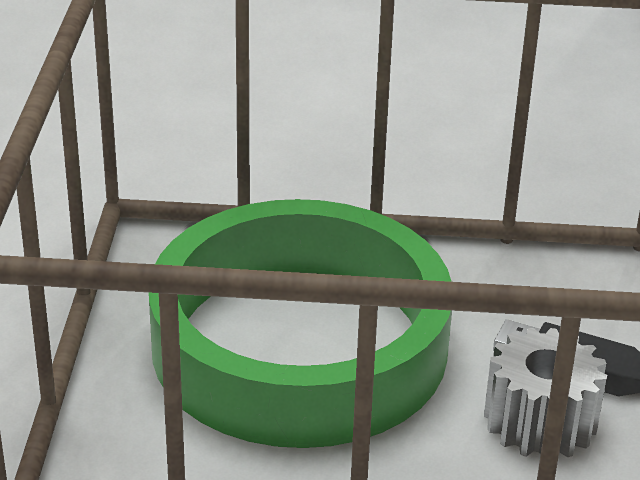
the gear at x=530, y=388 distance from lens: 41.8 cm
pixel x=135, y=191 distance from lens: 53.4 cm
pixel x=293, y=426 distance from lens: 42.3 cm
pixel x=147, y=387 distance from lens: 44.7 cm
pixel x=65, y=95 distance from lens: 42.8 cm
